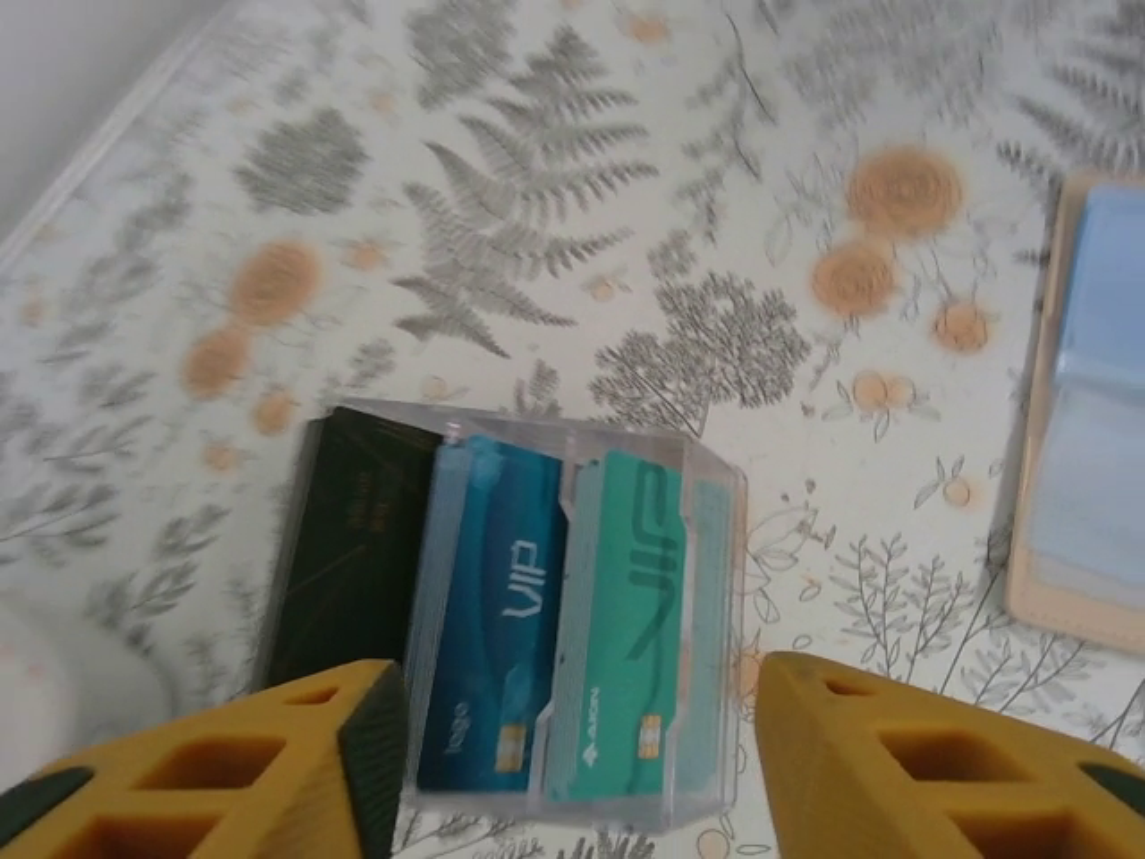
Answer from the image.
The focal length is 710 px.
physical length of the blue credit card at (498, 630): 89 millimeters
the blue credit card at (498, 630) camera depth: 187 millimeters
